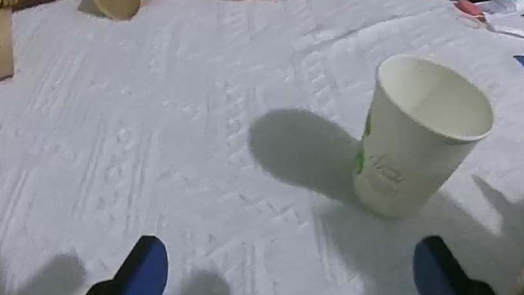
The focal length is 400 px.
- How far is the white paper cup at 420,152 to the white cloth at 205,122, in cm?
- Estimated: 15.5 centimetres.
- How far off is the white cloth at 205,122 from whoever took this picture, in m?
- The camera is 0.283 metres from the white cloth at 205,122.
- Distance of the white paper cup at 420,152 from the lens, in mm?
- 200 millimetres, roughly.
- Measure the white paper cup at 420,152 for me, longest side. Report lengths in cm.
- It's 10.0 centimetres long.
